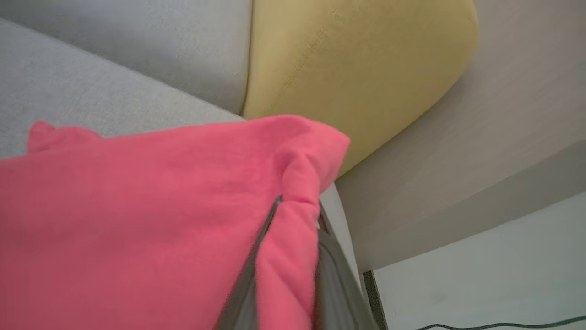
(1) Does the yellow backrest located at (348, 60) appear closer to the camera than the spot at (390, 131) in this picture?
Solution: Yes
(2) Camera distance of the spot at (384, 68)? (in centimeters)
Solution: About 36.8 centimeters
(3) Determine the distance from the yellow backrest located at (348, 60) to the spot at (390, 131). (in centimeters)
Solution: About 19.5 centimeters
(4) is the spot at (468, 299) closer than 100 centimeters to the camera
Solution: Yes
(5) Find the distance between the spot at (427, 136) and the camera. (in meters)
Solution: About 0.470 meters
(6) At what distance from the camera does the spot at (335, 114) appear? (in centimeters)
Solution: About 43.2 centimeters
